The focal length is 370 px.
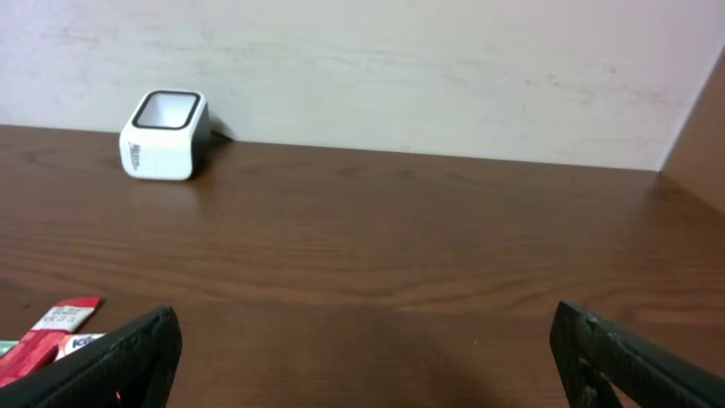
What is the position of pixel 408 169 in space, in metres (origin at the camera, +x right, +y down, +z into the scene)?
(0.073, -0.049, 0.551)

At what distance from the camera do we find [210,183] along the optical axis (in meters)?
0.47

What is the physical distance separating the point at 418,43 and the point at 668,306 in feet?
1.38

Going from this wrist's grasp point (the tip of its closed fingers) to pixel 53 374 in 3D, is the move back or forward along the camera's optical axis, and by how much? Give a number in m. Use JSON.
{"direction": "back", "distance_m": 0.034}

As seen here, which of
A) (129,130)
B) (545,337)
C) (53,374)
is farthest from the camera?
(129,130)

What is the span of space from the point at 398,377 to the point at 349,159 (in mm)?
361

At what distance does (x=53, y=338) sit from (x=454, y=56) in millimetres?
541

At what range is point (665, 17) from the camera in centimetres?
50.3

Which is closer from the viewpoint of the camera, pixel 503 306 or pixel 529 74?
pixel 503 306

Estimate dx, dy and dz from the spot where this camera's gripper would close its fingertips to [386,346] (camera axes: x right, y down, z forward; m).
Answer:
(0.021, 0.075, 0.187)

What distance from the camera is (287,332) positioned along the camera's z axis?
286 mm

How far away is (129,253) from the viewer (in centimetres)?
35.1

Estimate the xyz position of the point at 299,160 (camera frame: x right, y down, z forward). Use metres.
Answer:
(-0.089, -0.063, 0.547)

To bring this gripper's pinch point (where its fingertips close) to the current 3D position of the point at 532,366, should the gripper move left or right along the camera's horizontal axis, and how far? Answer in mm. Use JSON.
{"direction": "right", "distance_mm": 131}

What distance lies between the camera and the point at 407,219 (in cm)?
43.5

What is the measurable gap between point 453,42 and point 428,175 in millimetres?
190

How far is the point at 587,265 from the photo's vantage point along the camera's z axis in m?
0.38

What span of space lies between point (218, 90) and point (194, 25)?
0.297 feet

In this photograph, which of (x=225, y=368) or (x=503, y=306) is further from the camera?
(x=503, y=306)

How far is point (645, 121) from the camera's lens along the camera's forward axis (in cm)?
57.7

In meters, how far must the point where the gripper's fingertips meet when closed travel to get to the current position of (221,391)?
0.20

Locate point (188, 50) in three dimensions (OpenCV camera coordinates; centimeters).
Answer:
(-24.5, -21.8, 52.4)

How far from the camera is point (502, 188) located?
0.52m

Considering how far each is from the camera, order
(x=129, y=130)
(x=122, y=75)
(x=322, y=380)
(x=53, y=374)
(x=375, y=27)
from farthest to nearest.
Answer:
(x=122, y=75) > (x=375, y=27) > (x=129, y=130) > (x=322, y=380) > (x=53, y=374)

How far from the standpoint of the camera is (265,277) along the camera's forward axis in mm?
337

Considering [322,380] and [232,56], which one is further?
[232,56]

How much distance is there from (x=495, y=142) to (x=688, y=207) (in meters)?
0.28
